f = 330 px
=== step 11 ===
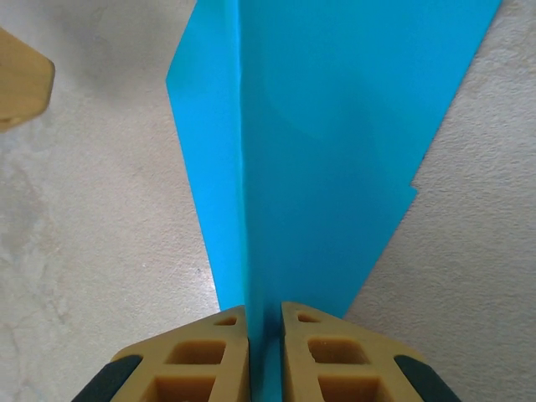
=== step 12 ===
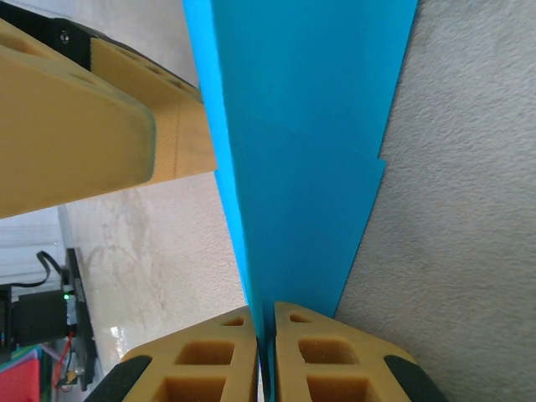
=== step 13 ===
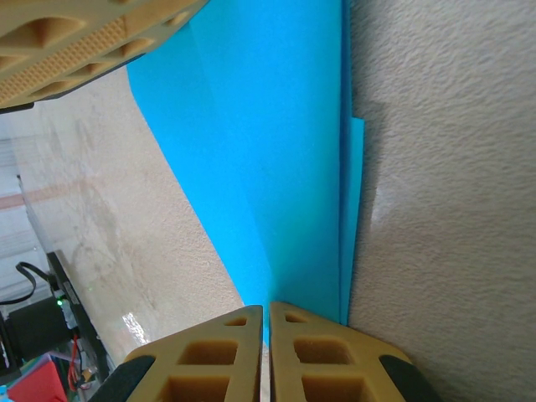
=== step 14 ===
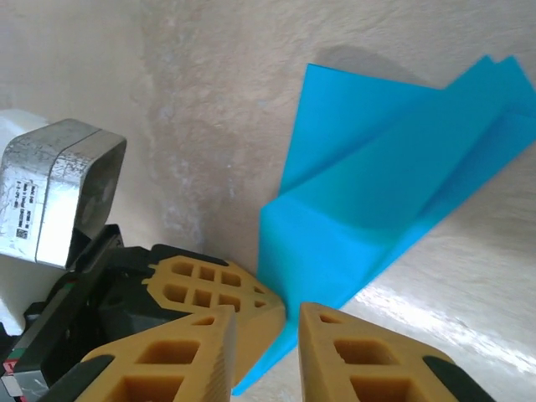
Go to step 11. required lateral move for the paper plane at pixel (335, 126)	Right.
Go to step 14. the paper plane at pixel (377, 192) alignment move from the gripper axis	3.7 centimetres right and 2.3 centimetres up.
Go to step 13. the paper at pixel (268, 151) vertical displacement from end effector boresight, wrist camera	4.8 centimetres up.
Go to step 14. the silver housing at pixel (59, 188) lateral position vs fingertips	6.6 centimetres left.
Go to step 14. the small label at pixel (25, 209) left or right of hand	Left.
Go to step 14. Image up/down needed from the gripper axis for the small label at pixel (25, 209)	Up.
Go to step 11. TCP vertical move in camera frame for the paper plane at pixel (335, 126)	Up.
